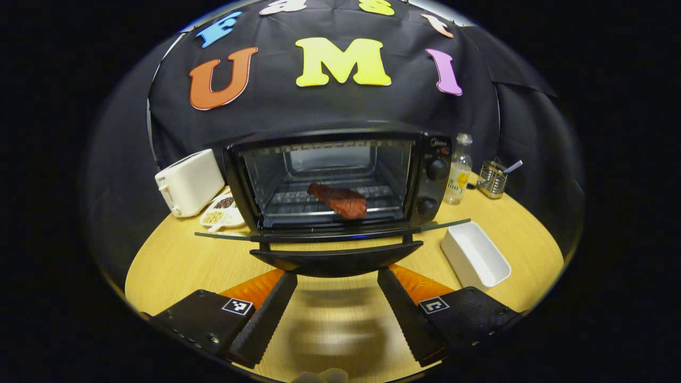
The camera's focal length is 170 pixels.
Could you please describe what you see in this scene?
A toaster oven with its door open sits on a wooden table, with a reddish-brown food-like item on the rack inside. Around it are a white appliance, a plate, a clear bottle, a metal container holding a utensil and an empty white rectangular container. Colourful letters hang on a dark cloth behind, and two gripper fingers with orange parts reach in from the bottom.

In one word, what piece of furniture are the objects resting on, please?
Table

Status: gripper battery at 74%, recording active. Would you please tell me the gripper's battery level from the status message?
The gripper's battery level is 74%.

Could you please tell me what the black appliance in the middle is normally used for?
Baking, toasting or heating food

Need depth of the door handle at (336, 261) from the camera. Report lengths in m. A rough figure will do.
about 0.10 meters

